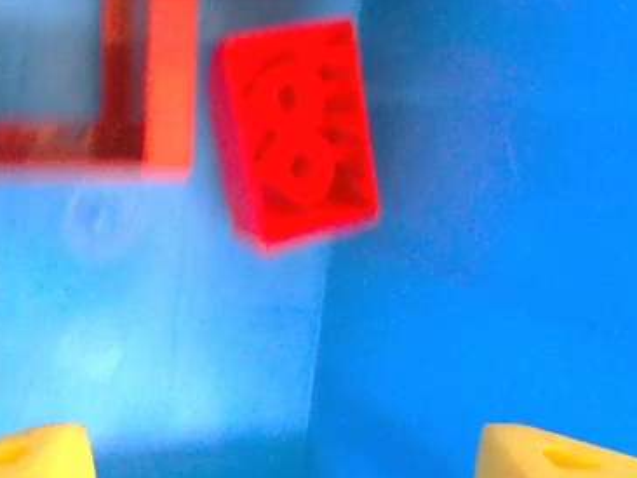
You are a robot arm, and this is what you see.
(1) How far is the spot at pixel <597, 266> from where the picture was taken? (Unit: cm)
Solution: ~12 cm.
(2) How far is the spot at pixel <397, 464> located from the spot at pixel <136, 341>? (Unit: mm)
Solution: ~69 mm.
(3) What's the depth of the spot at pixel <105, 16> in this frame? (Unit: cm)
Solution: ~15 cm.
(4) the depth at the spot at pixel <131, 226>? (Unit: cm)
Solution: ~16 cm.
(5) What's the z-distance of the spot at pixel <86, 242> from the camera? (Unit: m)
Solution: ~0.16 m.
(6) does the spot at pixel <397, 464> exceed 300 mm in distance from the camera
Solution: Nope.
